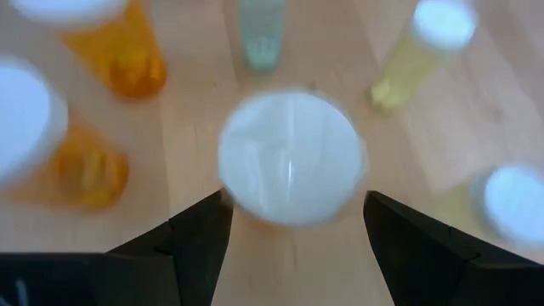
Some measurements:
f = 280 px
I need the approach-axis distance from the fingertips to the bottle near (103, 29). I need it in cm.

2.7 centimeters.

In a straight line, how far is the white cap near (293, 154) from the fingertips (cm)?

2.8 centimeters.

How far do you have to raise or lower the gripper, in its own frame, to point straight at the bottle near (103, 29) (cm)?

6.6 centimeters up.

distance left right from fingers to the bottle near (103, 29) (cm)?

8.1 centimeters to the left.

